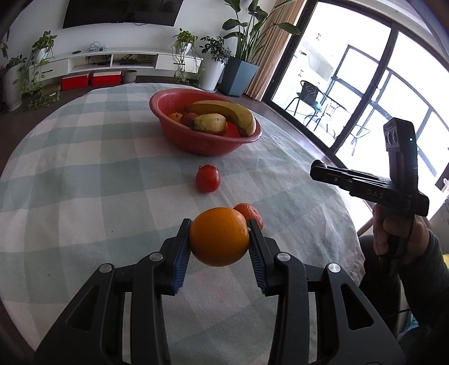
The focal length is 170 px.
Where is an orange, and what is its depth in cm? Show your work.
Location: (219, 236)
Opposite edges: (188, 240), (248, 233)
Size in the image = sqrt((248 - 188)**2 + (240 - 233)**2) = 60 px
Physical size ~ 3.5 cm
Depth = focal length * physical size / size in the image = 170 * 3.5 / 60 = 9.9 cm
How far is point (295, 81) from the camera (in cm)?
242.5
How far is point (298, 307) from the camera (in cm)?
4.5
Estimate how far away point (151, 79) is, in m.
1.757
